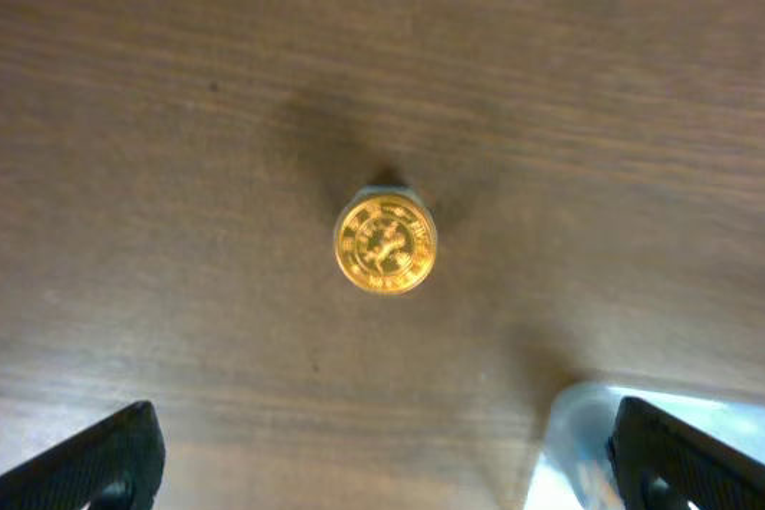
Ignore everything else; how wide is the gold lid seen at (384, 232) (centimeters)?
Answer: About 3.9 cm, judging by the image.
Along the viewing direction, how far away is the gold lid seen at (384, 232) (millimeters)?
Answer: Around 180 mm.
